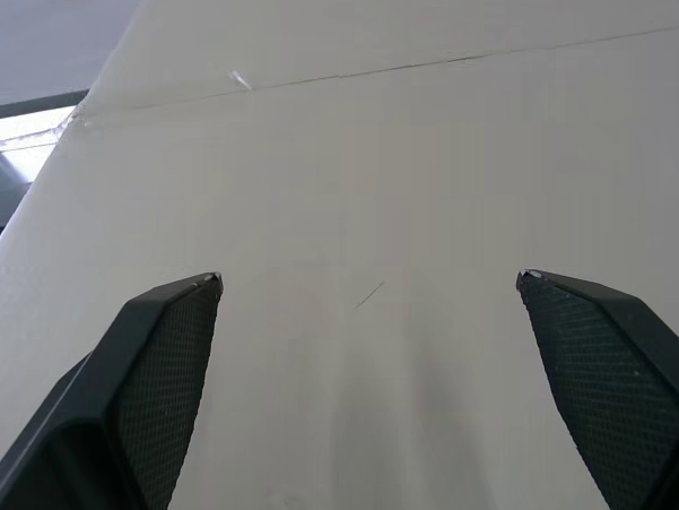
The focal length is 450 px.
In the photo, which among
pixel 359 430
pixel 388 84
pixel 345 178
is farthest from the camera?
pixel 388 84

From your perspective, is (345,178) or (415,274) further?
(345,178)

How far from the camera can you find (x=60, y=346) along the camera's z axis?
0.645ft

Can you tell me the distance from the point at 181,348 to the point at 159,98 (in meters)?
0.297

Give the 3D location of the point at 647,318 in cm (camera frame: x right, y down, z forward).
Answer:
(4.9, 1.0, 7.0)

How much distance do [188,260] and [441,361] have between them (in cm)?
13.0

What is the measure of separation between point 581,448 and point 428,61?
0.264 meters

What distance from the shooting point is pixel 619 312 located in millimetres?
72

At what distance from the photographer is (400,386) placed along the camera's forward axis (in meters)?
0.158

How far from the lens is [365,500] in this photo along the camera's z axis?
0.452ft

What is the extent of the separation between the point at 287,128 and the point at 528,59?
154mm

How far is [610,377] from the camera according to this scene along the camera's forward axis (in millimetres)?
70

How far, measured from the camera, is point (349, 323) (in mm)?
177

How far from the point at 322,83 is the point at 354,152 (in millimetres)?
80

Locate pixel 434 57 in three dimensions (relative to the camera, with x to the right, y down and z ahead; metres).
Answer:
(0.062, -0.131, 0.288)

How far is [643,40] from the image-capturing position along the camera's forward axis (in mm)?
256

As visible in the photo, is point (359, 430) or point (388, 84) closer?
point (359, 430)

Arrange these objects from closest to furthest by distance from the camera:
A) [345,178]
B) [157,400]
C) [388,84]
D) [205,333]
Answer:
[157,400] < [205,333] < [345,178] < [388,84]

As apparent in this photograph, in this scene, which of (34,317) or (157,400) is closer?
(157,400)

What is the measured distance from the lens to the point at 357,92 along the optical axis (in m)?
0.280

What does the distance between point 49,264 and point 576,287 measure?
25.1 cm

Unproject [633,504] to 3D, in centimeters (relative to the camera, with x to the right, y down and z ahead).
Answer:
(4.4, 3.8, 6.6)

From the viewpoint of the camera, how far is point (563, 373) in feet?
0.278
